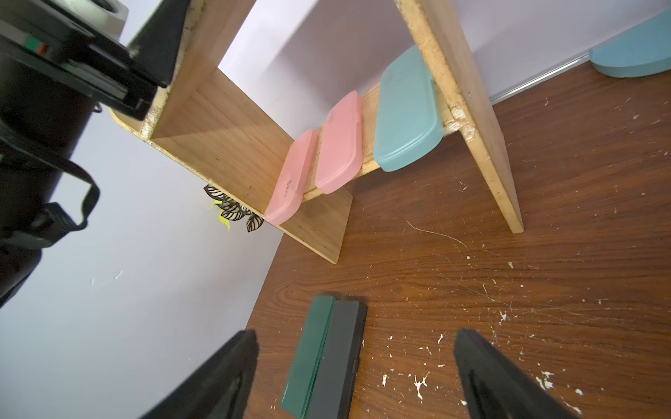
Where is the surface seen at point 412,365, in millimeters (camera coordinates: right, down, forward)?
(96, 212, 345)

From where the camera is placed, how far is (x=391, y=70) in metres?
0.354

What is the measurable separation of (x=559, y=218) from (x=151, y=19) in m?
0.482

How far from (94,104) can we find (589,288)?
1.562 feet

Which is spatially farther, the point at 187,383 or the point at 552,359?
the point at 552,359

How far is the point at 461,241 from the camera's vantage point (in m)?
0.393

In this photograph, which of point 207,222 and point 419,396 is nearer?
point 419,396

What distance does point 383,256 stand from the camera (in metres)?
0.495

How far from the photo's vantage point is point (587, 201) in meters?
0.303

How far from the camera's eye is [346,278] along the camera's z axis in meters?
0.538

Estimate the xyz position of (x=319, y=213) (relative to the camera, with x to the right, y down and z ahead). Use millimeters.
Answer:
(-68, 7, 586)

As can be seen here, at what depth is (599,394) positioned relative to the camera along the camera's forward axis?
0.220 m

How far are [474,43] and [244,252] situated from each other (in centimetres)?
83.2

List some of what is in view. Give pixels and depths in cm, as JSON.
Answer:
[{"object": "pink case", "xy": [290, 177], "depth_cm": 41.3}]

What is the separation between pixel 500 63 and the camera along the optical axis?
18.33 inches

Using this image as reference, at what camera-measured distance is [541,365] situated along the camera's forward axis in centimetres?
25.5

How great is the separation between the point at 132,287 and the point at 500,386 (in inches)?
32.36

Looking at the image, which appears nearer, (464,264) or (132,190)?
(464,264)
